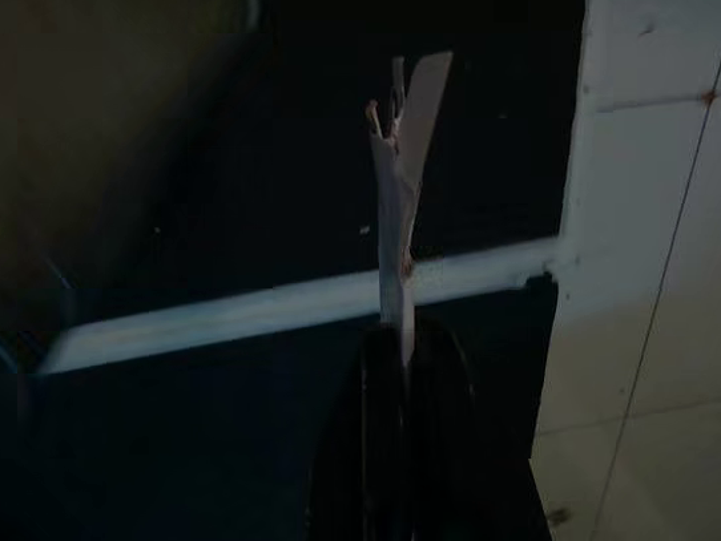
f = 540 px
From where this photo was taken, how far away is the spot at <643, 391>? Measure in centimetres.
About 92.1 cm from the camera.
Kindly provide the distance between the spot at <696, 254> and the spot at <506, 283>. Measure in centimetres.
Somewhere around 34.0 cm.
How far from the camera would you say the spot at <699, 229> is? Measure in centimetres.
It's 80.1 cm away.
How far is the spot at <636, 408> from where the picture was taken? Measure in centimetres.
Estimated at 93.6 cm.
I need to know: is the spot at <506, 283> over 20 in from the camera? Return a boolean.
True
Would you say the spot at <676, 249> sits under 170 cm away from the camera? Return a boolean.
True
